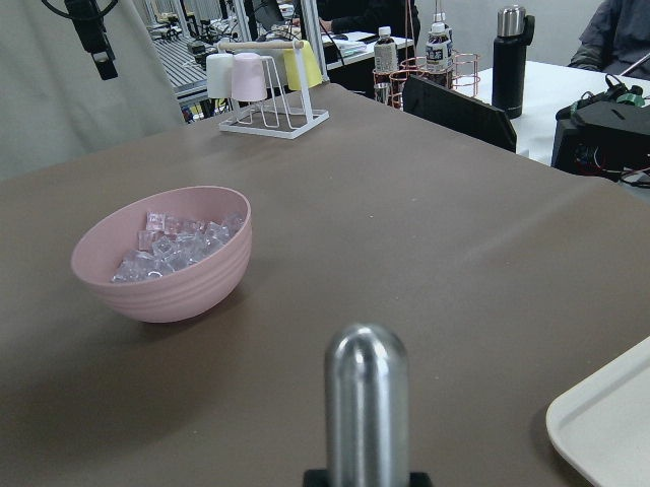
How far does pixel (29, 305) lie from the point of view of this shot? No need to be exact. -> 61 cm
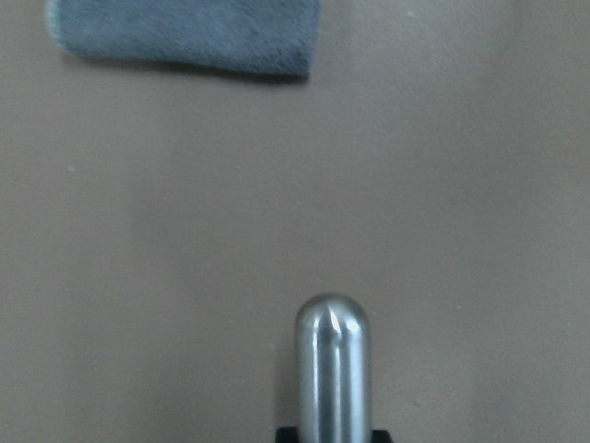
How far does pixel (206, 197) lie from the point of view of this shot? No need to be exact. -> 22 cm
